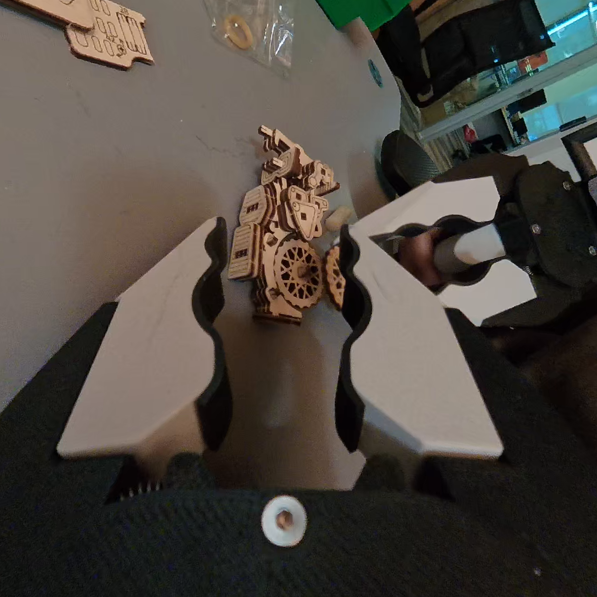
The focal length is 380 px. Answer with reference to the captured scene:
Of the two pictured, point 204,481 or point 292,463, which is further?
point 292,463

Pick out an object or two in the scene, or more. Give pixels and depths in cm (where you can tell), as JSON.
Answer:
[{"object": "partly built wooden model", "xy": [279, 215], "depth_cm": 16.3}, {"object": "held wheel", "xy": [333, 272]}]

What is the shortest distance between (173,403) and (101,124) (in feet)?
0.352

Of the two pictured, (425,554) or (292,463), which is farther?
(292,463)

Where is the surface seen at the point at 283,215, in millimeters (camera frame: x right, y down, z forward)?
(-7, -37, 162)

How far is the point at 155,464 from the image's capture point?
6.7cm

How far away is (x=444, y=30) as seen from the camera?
1.917m

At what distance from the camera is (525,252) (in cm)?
21.0

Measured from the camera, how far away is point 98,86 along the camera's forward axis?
0.127 m

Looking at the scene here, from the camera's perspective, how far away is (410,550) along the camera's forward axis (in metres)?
0.051

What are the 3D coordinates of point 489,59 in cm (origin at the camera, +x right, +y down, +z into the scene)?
(93.0, -117.4, 176.8)

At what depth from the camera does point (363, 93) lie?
0.363 m

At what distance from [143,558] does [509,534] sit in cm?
4.8

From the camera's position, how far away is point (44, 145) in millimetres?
109

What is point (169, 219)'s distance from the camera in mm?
141

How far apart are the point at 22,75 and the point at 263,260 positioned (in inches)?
3.89

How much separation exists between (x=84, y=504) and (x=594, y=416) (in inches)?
10.98

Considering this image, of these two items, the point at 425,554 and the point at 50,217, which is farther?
the point at 50,217
